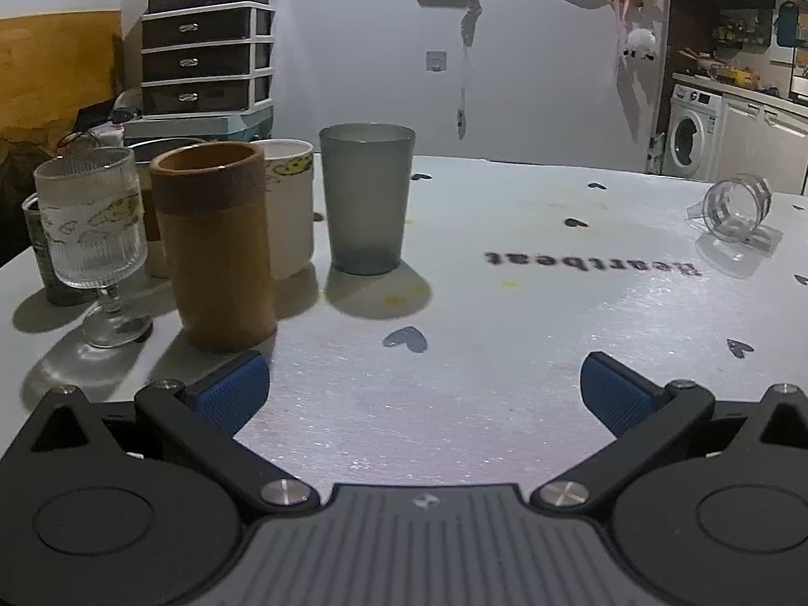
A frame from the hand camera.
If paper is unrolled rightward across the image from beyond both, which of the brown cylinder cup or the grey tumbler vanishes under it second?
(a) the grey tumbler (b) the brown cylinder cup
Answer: a
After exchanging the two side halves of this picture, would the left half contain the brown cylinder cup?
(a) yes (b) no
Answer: b
